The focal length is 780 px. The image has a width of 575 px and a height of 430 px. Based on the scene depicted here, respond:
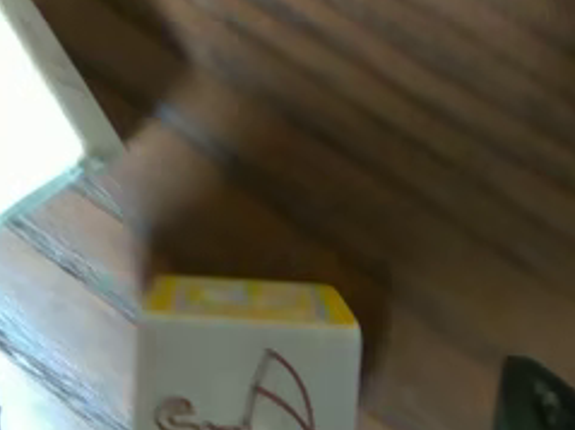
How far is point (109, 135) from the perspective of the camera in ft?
0.397

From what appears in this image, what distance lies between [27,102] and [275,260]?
0.171ft

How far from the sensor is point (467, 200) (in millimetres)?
136

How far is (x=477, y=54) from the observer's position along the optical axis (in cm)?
13.4

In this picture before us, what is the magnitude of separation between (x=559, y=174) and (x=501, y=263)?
18mm

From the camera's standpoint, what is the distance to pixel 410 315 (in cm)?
13.7

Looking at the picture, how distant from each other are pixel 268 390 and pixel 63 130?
0.142 feet

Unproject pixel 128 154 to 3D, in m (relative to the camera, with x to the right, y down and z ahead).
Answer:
(-0.027, -0.010, 0.131)

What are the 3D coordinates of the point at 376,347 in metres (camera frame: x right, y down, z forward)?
(0.015, 0.022, 0.137)

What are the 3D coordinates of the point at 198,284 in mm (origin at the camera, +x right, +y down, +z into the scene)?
(-14, 11, 126)

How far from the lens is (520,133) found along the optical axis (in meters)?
0.135

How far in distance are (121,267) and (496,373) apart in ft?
0.218

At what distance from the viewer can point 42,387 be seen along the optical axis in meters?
0.134

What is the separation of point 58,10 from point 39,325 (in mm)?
54

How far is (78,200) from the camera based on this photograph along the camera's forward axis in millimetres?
131

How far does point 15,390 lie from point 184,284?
36mm

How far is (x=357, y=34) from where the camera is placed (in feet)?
0.432

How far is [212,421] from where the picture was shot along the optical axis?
105mm
